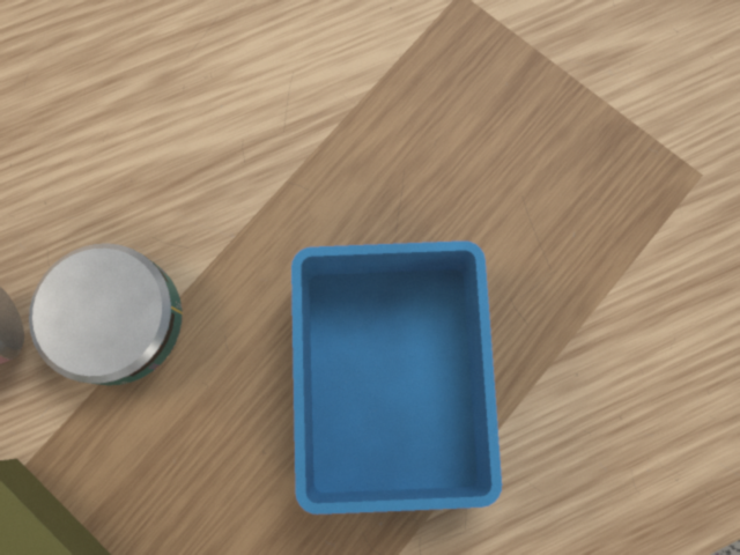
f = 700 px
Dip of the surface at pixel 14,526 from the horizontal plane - 0 degrees
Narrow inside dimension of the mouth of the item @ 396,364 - 10 centimetres
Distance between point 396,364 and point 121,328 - 17 centimetres
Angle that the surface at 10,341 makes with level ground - 90 degrees
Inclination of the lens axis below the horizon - 79 degrees
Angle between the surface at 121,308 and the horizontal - 0 degrees
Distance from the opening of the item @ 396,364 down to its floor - 5 centimetres
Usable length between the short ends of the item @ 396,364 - 13 centimetres
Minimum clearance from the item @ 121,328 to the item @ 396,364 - 8 centimetres
